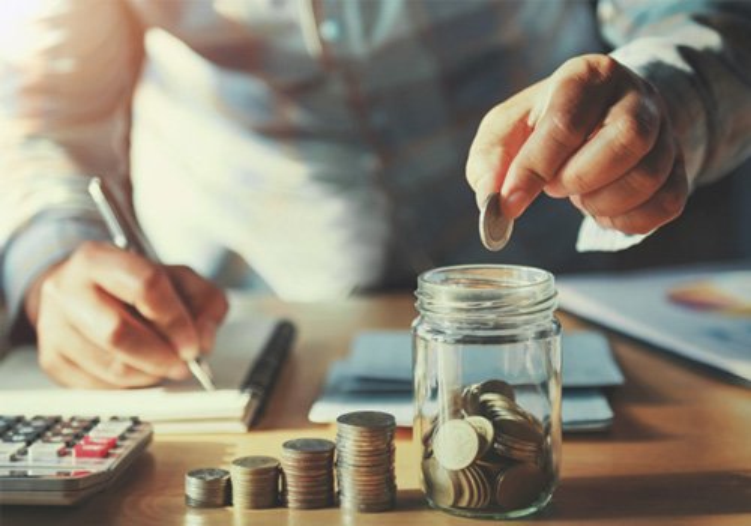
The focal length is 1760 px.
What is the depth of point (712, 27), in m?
1.105
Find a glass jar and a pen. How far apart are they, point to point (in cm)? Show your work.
Glass jar: pixel (487, 388), depth ≈ 79.0 cm
Pen: pixel (141, 247), depth ≈ 101.3 cm
Difference in the image plane ≈ 19.6 cm
Depth difference = 101.3 − 79.0 = 22.3 cm
Straight-line distance = √(difference in the image plane² + depth difference²) = √(19.6² + 22.3²) = 29.7 cm
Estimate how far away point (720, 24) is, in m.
1.111
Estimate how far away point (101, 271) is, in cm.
95.5
